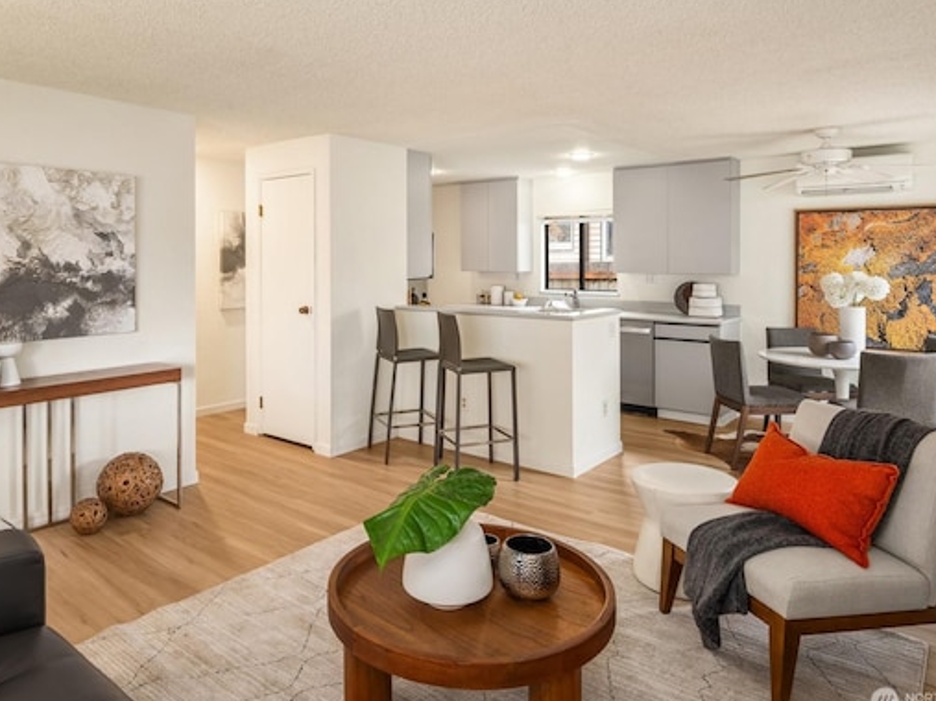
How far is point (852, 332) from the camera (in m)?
4.711
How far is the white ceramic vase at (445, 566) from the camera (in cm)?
197.8
